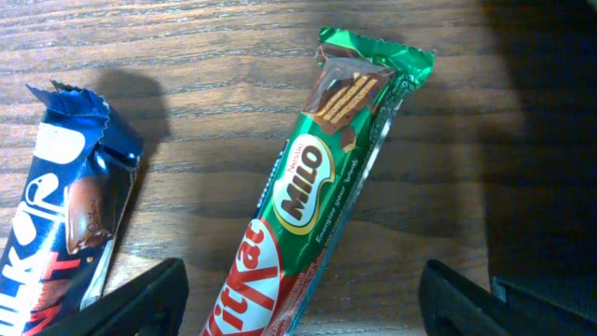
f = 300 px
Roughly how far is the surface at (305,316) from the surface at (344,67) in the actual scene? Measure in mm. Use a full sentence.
As the crow flies, the surface at (305,316) to the surface at (344,67) is 85 mm.
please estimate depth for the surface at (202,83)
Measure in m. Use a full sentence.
The surface at (202,83) is at a depth of 0.115 m.
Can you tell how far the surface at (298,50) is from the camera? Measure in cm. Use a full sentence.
The depth of the surface at (298,50) is 11.5 cm.
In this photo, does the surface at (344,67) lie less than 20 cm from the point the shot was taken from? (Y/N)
Y
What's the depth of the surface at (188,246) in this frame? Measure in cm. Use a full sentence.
Seen from the camera, the surface at (188,246) lies at a depth of 10.9 cm.
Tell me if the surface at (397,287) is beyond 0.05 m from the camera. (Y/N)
Y
